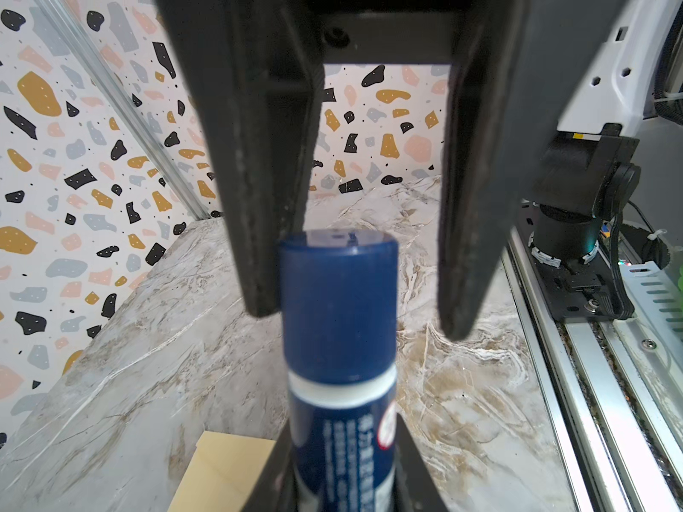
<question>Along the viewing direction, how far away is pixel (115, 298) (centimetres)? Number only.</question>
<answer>60.6</answer>
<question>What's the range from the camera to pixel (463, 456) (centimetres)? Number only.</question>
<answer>24.3</answer>
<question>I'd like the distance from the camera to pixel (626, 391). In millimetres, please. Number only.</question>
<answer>245</answer>
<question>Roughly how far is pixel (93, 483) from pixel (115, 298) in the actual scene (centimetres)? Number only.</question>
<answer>36.8</answer>
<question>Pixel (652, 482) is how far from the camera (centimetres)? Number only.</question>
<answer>19.7</answer>
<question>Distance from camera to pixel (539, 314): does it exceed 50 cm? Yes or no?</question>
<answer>no</answer>
